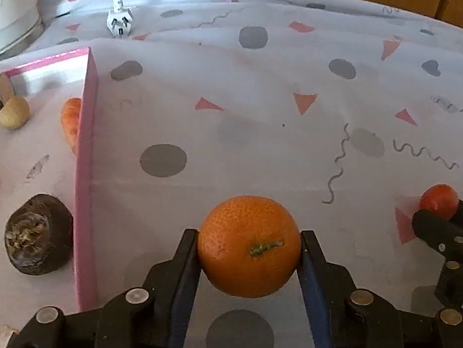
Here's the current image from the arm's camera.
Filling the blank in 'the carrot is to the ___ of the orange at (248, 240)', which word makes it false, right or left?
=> right
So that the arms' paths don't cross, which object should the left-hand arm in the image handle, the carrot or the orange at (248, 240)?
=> the carrot
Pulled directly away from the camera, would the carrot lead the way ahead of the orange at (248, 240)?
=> yes
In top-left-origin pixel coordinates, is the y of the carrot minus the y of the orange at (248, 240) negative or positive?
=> negative
